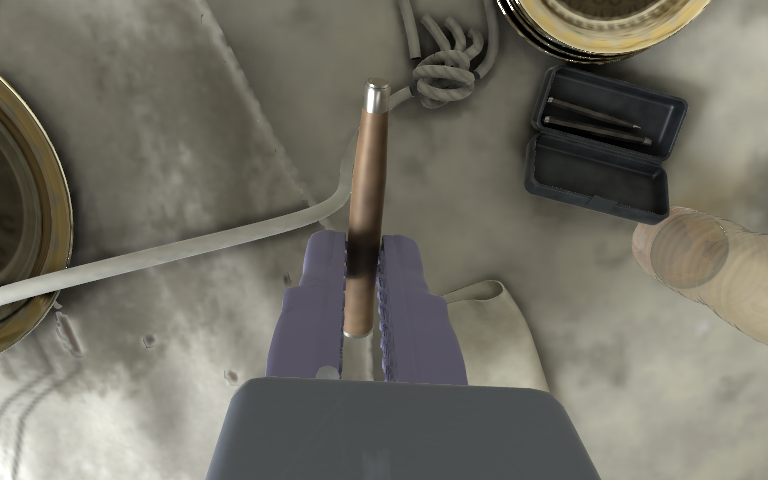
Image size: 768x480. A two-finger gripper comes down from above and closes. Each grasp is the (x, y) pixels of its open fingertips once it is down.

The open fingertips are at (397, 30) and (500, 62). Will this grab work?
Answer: No

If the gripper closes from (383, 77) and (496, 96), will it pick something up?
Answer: Yes

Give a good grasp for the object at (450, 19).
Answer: [[430, 117], [447, 11]]

